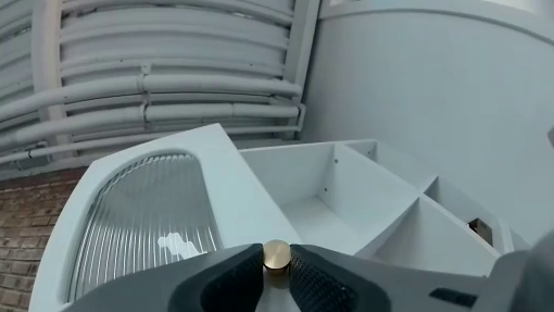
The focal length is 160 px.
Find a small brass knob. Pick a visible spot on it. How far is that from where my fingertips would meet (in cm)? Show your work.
Where the fingertips would meet: at (285, 239), depth ≈ 11.0 cm
Small brass knob: at (276, 254), depth ≈ 8.3 cm
Ahead = object depth - fingertip depth = 8.3 - 11.0 = -2.7 cm
Right of the fingertips ≈ -0.7 cm
Down from the fingertips ≈ -0.3 cm
Total distance = sqrt(ahead^2 + right^2 + down^2) = sqrt((-2.7)^2 + (-0.7)^2 + (-0.3)^2) = 2.8 cm
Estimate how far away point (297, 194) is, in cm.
59.1
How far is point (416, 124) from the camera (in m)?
0.657
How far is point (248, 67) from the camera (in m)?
1.222
